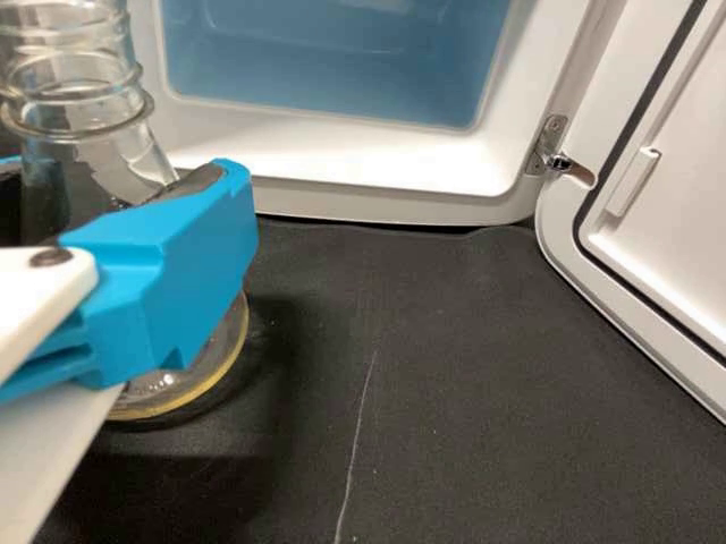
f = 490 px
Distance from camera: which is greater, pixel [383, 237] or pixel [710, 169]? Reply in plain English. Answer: Pixel [383, 237] is the farther one.
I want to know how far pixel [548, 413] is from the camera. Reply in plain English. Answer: It's about 21.3 cm away.
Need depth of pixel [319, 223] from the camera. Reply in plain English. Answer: Roughly 29.1 cm from the viewpoint.
